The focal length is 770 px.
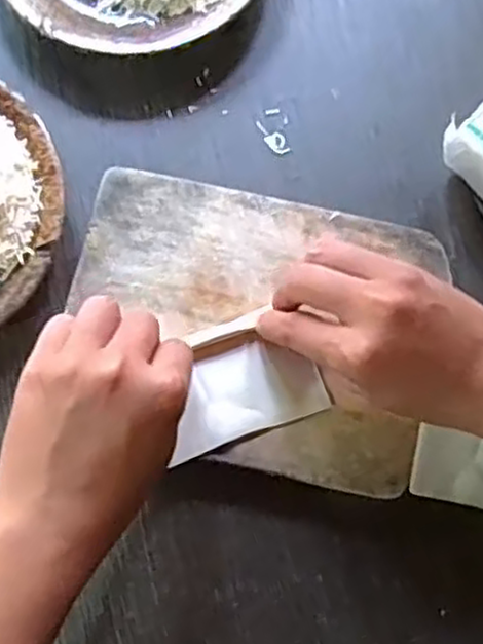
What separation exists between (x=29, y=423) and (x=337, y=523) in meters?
0.19

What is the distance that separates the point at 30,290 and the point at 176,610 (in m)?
0.20

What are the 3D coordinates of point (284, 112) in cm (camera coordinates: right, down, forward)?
(2.6, -13.0, 49.2)

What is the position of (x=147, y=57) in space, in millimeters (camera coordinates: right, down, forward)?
(-60, -166, 493)

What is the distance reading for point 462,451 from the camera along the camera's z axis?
433 millimetres

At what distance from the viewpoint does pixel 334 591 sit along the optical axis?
1.391 ft

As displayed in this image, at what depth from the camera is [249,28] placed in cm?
50.7

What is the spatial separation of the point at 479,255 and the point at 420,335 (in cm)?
13.1

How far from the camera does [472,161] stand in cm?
45.9

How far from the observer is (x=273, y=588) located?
0.42 meters

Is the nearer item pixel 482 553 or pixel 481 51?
pixel 482 553

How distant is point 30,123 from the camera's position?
45.7 centimetres

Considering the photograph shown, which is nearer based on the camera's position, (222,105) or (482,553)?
(482,553)

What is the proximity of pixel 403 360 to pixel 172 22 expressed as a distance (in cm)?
26.7

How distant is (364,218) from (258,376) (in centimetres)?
11.5

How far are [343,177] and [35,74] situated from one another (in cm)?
20.4

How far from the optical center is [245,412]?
428 mm

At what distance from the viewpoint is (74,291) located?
445 mm

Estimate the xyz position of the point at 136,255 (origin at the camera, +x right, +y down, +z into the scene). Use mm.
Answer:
(-62, -38, 450)

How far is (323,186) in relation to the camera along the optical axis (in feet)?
1.59
